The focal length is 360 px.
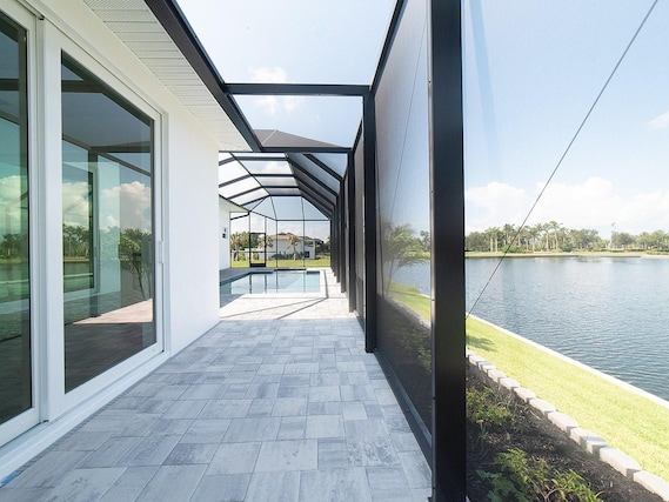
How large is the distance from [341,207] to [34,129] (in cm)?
669

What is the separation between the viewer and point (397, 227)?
2.88 metres

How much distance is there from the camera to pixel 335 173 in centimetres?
730

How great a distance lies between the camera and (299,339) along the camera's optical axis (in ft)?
15.2

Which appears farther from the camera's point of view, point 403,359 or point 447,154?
point 403,359

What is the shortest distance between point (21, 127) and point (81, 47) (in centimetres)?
90

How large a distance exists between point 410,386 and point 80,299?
253 cm

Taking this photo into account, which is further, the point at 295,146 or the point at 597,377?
the point at 295,146

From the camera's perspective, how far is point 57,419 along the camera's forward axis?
234 cm

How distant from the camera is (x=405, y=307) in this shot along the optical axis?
2.79 meters

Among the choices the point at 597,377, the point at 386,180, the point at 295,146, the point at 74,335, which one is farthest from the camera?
the point at 295,146

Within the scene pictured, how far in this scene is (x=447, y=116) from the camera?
1.53 meters

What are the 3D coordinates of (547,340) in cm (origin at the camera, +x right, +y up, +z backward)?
(67, -28, -112)

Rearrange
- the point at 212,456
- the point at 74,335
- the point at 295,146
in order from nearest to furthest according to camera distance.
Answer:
1. the point at 212,456
2. the point at 74,335
3. the point at 295,146

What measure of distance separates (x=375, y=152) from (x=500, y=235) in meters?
2.71

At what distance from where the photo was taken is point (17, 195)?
7.02 ft

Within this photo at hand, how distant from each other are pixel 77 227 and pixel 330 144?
358cm

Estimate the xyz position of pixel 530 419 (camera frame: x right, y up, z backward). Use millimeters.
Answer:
(748, -639, -1350)

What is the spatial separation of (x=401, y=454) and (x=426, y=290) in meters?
0.95

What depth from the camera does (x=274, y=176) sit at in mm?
9443

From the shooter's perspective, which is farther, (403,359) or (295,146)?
(295,146)

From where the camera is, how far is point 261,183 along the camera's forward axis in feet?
34.9

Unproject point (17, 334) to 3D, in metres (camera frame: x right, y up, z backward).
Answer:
(-1.90, -0.50, -2.16)
